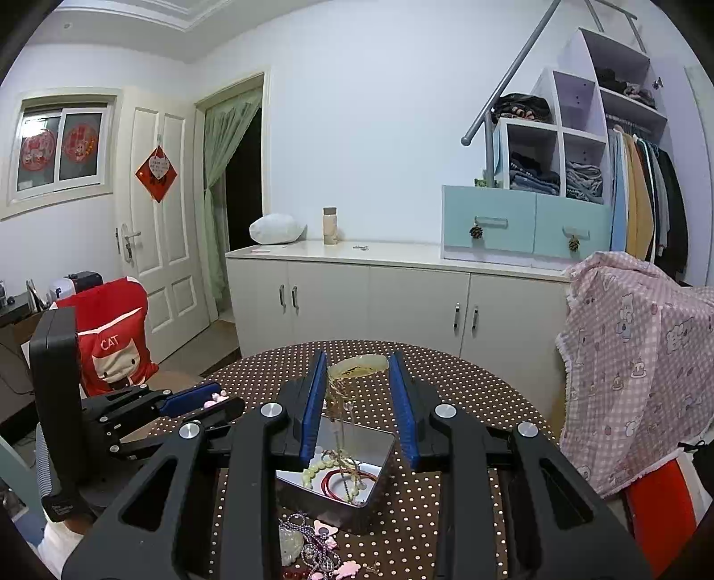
I need to know which of the pale jade pendant located at (x=357, y=364) and the tin located at (x=379, y=451) is farther from the camera. tin
I want to know how far the surface at (x=388, y=80) is from the camera. (in mm) A rough figure will do. 1165
Are the camera and the surface at (x=307, y=116) less than 600 mm apart? No
How far off is the surface at (x=373, y=213) from whoever took this picture? (in mm) A rough figure will do. 1429
Estimate the true distance between the pale jade pendant located at (x=357, y=364) and the tin located at (x=379, y=451). (in mm) A rough figure will do. 186
Estimate how far the surface at (x=448, y=219) lies from the surface at (x=142, y=326) in the physical scene. (in mm) A rough figure will do. 1226
